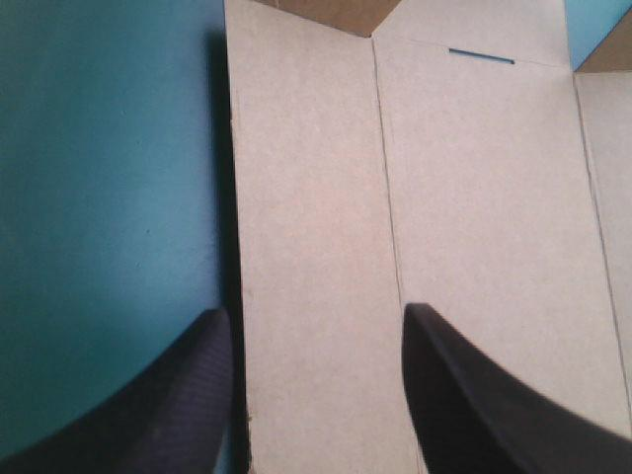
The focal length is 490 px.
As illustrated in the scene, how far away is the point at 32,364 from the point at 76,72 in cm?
11.5

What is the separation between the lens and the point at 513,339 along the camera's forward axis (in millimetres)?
293

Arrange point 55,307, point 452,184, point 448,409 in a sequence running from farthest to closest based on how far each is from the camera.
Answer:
point 452,184 → point 55,307 → point 448,409

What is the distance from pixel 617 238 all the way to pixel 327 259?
0.237 m

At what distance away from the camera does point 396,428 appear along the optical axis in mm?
242

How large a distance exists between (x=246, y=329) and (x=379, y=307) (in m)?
0.072

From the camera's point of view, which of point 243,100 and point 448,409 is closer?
point 448,409

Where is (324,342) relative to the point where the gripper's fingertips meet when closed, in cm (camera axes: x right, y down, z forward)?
(0.4, 3.0, 11.1)

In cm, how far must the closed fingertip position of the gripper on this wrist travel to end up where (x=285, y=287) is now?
10.7

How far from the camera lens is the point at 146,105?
0.213m

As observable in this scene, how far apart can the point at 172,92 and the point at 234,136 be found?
3.3 cm

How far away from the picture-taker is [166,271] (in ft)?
0.685

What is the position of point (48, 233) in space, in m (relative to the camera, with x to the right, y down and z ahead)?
(-0.101, 0.008, 0.189)

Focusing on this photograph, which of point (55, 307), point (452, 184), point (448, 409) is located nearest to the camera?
point (448, 409)

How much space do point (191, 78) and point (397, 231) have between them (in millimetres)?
130

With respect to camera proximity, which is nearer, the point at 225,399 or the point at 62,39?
the point at 225,399

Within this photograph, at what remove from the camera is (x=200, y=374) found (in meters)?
0.092

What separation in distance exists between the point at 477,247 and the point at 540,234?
0.056m

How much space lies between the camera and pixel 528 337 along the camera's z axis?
0.299m

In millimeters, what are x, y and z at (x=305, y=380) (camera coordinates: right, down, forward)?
(-3, 77, 223)

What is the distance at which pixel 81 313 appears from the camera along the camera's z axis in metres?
0.192

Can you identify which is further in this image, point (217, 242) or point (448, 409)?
point (217, 242)

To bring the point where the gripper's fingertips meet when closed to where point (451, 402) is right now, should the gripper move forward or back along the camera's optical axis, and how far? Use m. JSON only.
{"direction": "back", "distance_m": 0.036}

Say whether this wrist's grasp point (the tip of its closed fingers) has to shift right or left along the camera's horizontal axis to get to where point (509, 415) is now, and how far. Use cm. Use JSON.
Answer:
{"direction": "right", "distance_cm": 2.7}

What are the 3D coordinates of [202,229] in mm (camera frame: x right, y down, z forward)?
(-49, 8, 218)

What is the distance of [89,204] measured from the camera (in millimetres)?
197

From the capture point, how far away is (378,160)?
0.870ft
